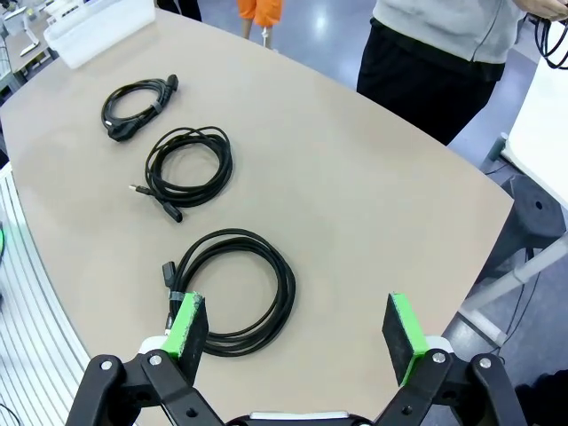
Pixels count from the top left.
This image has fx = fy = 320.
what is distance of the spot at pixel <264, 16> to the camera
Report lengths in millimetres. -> It's 1666 mm away.
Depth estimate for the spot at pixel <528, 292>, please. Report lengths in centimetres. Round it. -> It's roughly 113 cm from the lens.
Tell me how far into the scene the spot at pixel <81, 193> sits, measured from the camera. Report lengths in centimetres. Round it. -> That's 48 cm.
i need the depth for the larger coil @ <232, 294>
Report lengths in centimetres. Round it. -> Roughly 39 cm from the viewpoint.
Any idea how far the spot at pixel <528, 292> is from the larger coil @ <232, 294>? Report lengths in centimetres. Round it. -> Just about 139 cm.
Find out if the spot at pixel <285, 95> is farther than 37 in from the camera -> no
